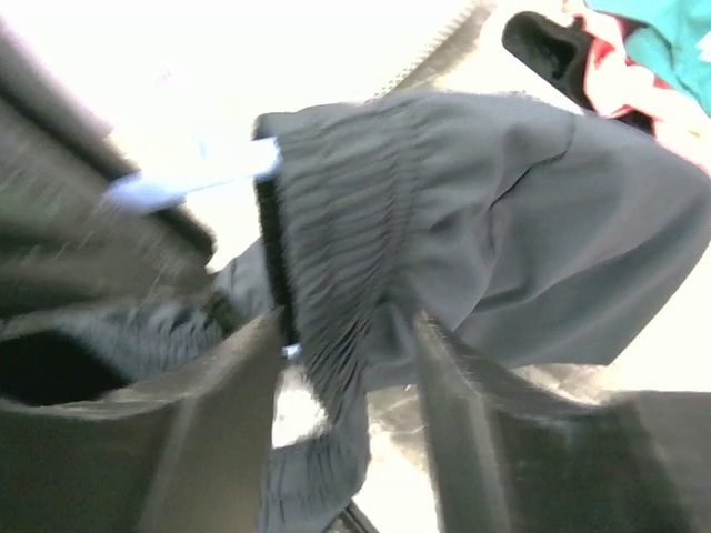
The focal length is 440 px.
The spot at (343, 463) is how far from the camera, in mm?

~195 millimetres.

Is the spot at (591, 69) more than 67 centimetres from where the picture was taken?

No.

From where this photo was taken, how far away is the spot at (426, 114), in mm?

~126 millimetres.

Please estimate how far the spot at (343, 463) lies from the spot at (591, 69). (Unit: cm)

~40.5 centimetres.

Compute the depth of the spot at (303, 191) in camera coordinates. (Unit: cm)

~11.6 centimetres.

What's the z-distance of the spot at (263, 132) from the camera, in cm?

~11.6 centimetres.

